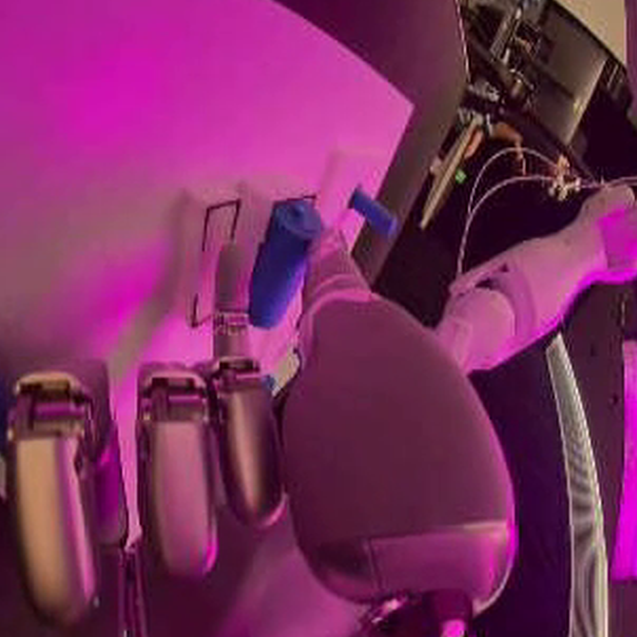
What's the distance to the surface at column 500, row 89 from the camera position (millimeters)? 482 mm
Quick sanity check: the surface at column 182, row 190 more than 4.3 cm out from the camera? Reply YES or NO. YES
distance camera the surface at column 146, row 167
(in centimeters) 7.7 cm
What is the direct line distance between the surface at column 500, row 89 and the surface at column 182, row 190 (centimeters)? 69.6 cm
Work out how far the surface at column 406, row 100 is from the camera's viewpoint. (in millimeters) 243 mm
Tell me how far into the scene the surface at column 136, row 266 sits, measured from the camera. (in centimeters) 9.2 cm
